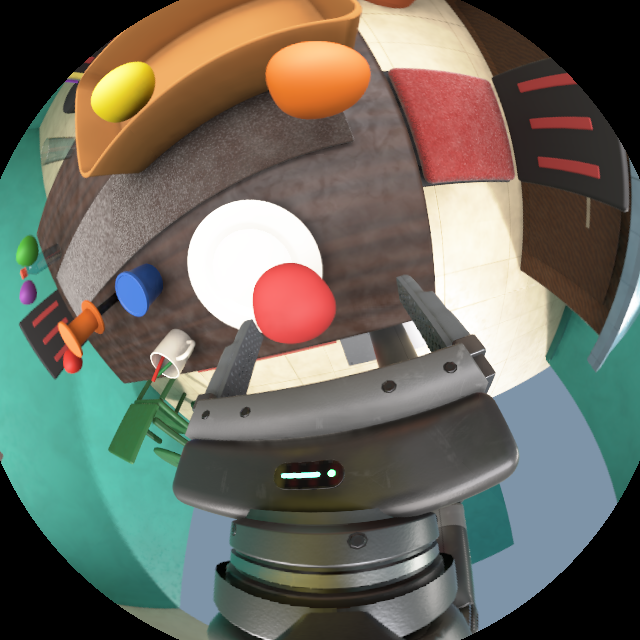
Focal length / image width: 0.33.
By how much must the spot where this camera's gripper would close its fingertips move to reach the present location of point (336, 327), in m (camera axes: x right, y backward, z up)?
(0.031, -0.285, -0.024)

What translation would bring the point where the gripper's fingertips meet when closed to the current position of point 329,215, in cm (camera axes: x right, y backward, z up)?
(1.2, -15.8, 16.1)

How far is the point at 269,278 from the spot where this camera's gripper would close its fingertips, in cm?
7.8

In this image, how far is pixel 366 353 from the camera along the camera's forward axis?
1107 mm

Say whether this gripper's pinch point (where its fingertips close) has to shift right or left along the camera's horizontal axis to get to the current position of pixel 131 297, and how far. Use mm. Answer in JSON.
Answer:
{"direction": "left", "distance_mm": 394}

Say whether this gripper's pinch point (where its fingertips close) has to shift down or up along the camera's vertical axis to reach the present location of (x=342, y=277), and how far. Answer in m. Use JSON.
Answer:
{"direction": "up", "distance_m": 0.069}

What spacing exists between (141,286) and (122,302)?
0.319 feet

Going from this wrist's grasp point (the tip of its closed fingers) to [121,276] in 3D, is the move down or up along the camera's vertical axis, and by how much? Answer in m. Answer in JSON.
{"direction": "up", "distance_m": 0.079}

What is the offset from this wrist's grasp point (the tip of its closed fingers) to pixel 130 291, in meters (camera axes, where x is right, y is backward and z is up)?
(-0.390, -0.150, 0.050)

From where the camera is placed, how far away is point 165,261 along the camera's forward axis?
1.143 feet

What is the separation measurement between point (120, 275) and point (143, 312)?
0.311 feet

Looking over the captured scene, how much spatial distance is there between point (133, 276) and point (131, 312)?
98 mm

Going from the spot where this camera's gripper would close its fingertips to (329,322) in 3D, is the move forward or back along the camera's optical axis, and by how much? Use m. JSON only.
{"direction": "forward", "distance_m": 0.058}

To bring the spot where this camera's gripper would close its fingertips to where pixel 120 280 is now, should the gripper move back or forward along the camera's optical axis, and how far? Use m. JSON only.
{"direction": "forward", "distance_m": 0.134}

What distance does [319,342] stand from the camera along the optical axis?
46.3 cm

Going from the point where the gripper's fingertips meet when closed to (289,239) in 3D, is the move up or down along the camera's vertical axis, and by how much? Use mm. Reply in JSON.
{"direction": "up", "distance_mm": 122}

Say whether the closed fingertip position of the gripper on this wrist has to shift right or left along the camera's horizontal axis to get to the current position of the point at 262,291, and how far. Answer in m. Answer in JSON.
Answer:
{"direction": "left", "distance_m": 0.060}

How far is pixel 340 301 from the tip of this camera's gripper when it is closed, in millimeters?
253

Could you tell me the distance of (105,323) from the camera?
44.5 cm

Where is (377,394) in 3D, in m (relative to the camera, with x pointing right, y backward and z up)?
(0.017, -0.059, -0.022)
